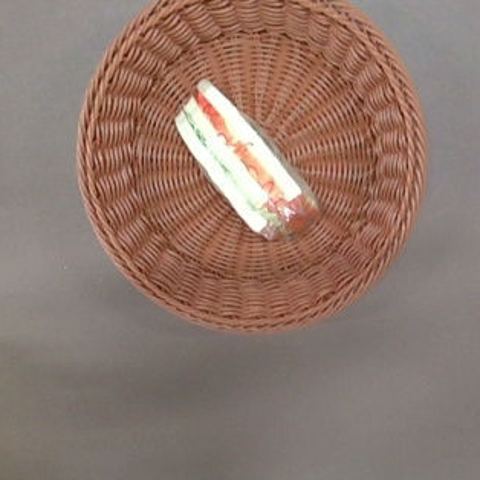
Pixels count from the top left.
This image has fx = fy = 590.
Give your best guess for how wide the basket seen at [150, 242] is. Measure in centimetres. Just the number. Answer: 28.7
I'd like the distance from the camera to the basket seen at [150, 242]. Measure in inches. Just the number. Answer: 21.7
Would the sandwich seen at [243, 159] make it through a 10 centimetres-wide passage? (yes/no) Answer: Yes
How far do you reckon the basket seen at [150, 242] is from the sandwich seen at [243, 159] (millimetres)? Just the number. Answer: 142
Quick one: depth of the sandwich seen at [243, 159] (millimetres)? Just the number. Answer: 453
